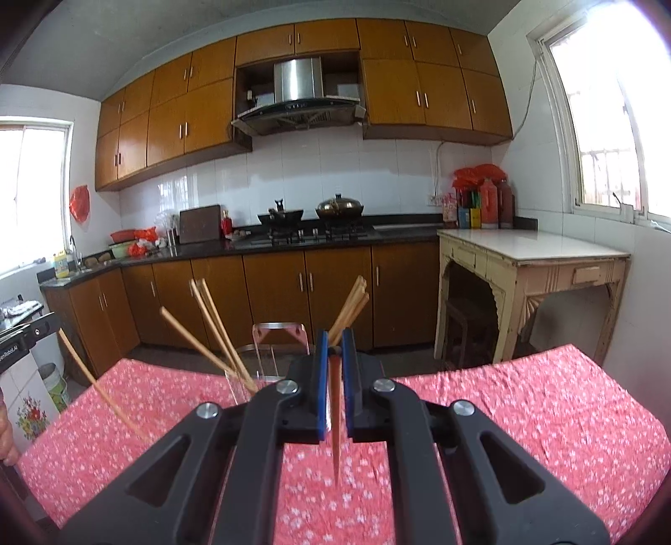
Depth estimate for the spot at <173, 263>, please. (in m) About 1.465 meters.
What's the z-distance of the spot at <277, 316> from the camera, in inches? The depth is 60.6 inches.
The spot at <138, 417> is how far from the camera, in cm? I'd say 32.6 centimeters.
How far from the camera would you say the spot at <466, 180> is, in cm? 163.0 centimeters or so.
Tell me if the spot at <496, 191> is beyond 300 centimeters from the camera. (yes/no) No.
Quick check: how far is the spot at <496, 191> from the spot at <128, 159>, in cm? 284.4 centimeters or so.
